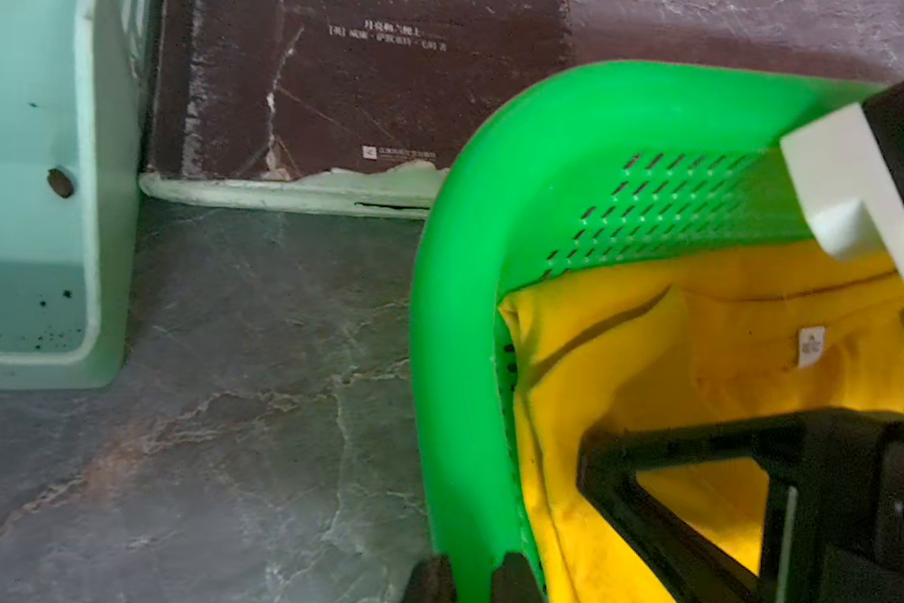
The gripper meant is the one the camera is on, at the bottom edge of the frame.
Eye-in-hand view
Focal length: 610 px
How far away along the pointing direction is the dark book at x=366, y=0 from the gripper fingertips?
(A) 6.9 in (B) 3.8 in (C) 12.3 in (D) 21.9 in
A
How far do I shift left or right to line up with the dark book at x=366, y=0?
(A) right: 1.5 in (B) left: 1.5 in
B
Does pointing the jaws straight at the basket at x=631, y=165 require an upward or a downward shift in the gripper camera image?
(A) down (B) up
B
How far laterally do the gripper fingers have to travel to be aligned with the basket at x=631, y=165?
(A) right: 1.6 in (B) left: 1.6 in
A
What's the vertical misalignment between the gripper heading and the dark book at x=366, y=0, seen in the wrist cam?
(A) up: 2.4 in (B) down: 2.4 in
A
